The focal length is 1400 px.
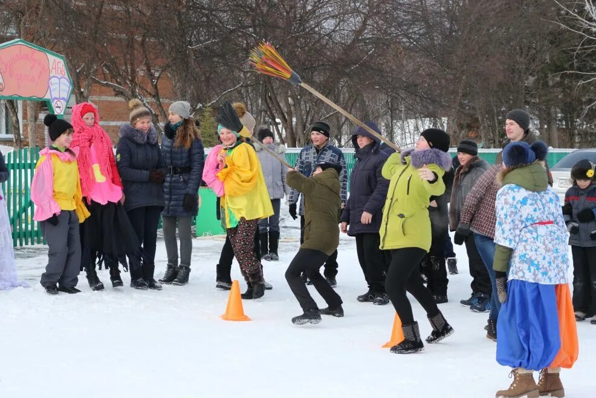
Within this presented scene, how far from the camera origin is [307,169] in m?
15.4

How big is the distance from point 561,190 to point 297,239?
835 centimetres

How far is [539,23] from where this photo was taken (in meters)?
56.9

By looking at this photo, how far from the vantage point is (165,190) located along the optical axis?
577 inches

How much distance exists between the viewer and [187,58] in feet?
119

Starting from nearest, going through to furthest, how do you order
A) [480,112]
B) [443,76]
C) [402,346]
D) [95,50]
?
[402,346]
[95,50]
[443,76]
[480,112]

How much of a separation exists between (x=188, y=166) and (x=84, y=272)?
7.20 feet

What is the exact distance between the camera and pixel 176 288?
574 inches

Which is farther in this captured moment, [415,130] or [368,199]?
[415,130]

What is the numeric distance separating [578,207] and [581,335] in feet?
4.78

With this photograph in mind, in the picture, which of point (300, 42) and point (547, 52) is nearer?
point (300, 42)

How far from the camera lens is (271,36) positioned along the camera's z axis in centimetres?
3829

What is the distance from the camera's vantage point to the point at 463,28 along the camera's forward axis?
160 ft

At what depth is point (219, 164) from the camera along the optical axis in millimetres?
13950

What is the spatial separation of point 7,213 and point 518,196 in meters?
7.28

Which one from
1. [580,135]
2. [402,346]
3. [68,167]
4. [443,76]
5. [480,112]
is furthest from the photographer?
[580,135]

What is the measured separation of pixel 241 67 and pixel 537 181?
3135 cm

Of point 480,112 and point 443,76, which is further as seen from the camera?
point 480,112

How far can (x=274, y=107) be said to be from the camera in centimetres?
4506

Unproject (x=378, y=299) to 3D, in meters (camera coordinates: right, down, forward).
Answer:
(0.78, 0.97, 13.61)

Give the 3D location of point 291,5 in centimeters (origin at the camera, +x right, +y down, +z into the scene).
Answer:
(-18, -535, 3867)

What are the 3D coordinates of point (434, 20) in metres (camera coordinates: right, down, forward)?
(4.47, -5.85, 45.89)

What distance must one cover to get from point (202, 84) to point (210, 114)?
16.0 feet
